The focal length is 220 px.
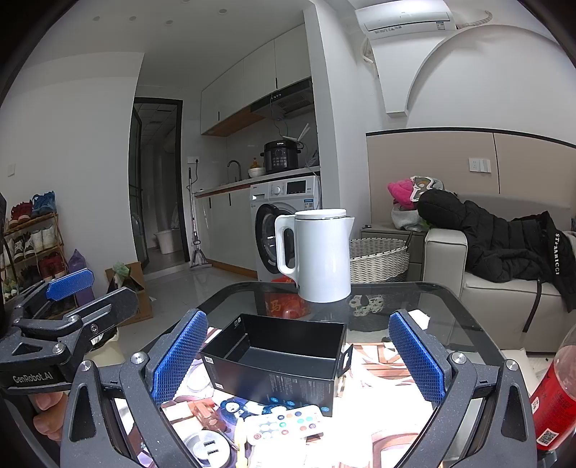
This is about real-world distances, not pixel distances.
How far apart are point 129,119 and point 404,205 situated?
221.0 centimetres

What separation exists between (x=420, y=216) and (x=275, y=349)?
107.0 centimetres

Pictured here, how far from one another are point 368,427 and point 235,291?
55.4 centimetres

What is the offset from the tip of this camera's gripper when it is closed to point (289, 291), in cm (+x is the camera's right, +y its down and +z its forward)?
(-2.7, 8.3, 50.0)

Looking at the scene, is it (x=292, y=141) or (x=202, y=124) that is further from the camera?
(x=202, y=124)

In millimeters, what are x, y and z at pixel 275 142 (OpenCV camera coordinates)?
(-172, -816, 1538)

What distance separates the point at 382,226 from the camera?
140.9 cm

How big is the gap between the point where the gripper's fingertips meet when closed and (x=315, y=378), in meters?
0.122

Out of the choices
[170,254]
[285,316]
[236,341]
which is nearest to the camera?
[236,341]

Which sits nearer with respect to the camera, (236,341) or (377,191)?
(236,341)

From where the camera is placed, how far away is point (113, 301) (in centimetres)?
9.2

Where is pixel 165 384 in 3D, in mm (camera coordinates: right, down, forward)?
(-51, 52, 61)

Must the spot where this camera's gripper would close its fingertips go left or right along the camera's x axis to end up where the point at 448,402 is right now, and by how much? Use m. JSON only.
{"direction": "right", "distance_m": 0.044}

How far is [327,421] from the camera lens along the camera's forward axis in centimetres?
20.5

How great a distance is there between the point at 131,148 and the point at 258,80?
1771mm

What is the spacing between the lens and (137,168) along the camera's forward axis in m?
2.237

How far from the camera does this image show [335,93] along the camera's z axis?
1.147m

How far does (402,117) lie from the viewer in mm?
1352

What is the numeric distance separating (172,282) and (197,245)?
2.078ft

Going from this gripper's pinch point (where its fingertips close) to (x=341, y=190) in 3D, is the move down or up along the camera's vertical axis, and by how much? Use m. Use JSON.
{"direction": "up", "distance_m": 0.388}

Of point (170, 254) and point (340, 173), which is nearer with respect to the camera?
point (340, 173)

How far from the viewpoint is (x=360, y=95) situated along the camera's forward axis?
1.439m

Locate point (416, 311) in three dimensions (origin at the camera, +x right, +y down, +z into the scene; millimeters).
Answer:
(244, 128, 396)

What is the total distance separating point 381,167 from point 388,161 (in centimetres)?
7.4

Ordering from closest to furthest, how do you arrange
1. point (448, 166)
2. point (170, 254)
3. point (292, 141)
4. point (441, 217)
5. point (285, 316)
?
point (285, 316), point (441, 217), point (448, 166), point (292, 141), point (170, 254)

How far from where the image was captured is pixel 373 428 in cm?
18.2

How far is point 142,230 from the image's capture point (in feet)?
7.975
